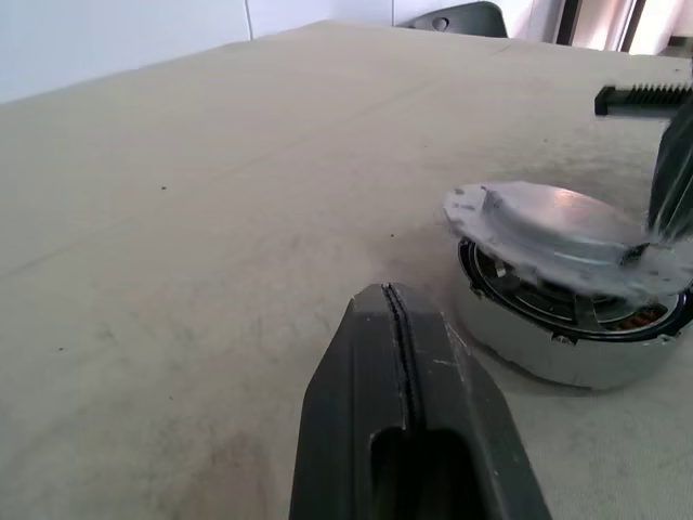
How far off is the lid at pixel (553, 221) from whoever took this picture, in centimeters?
roughly 15 centimeters
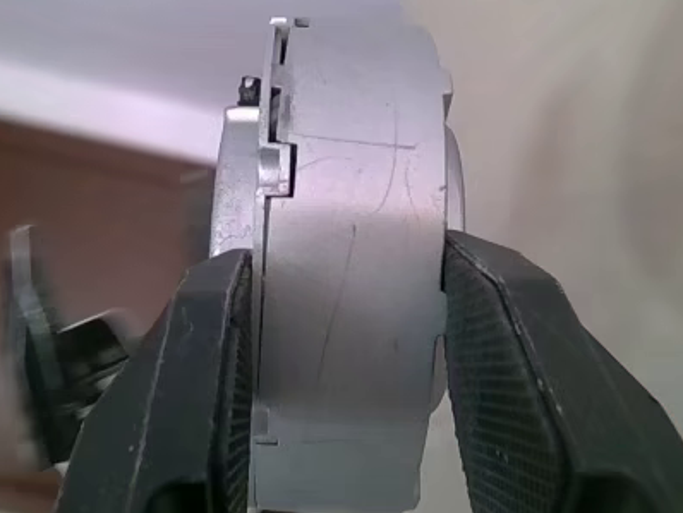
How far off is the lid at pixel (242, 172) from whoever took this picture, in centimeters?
roughly 11 centimeters
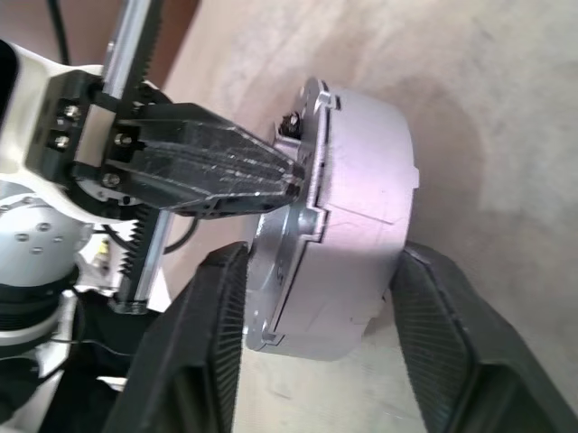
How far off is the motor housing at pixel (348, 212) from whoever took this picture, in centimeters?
roughly 8 centimeters
